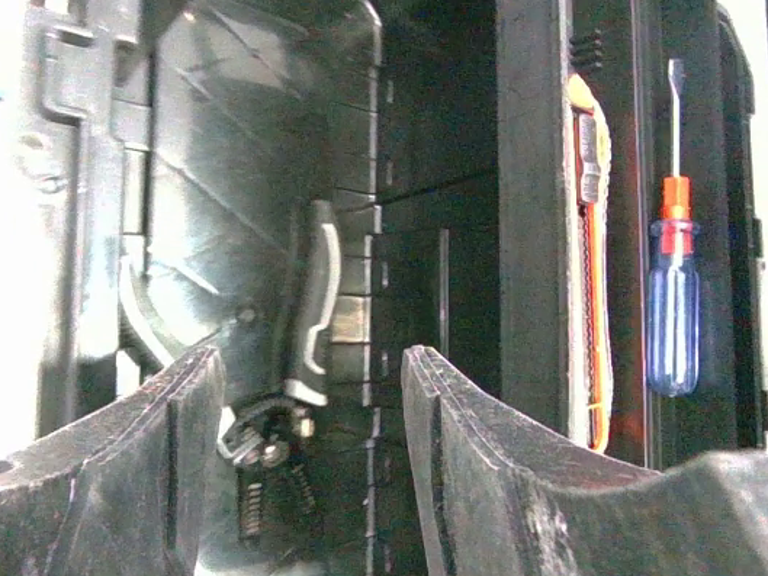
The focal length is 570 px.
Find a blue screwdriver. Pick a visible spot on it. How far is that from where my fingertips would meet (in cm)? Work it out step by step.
Where the fingertips would meet: pixel (313, 360), depth ≈ 14.9 cm
Blue screwdriver: pixel (672, 353), depth ≈ 26.3 cm
Forward = object depth − fingertip depth = 26.3 − 14.9 = 11.4 cm
Right of the fingertips ≈ 16.3 cm
Down from the fingertips ≈ 1.2 cm
Total distance = √(forward² + right² + down²) = √(11.4² + 16.3² + 1.2²) = 19.9 cm
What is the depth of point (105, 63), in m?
0.149
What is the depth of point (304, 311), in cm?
30.2
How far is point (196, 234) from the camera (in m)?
0.273
